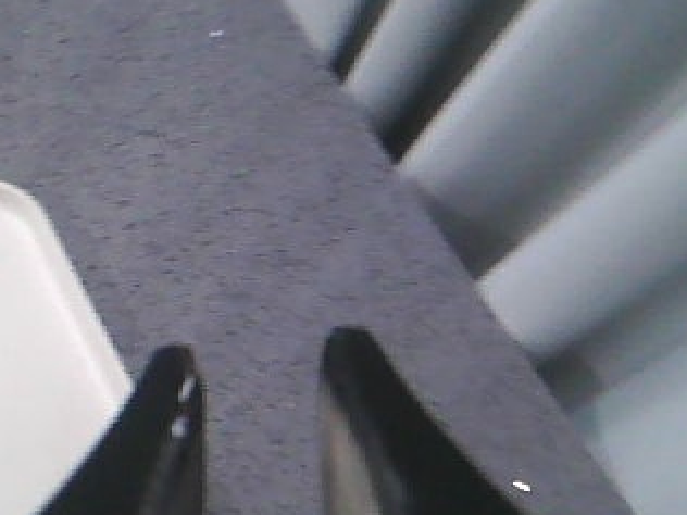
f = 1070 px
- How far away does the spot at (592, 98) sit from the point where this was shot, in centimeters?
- Depth: 54.4 cm.
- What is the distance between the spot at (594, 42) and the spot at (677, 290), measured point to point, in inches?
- About 5.0 in apart.
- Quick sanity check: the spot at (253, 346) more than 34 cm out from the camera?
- Yes
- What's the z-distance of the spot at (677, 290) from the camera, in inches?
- It's about 21.2 in away.
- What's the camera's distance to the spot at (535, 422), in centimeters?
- It's about 57.1 cm away.
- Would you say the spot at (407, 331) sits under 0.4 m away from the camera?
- No
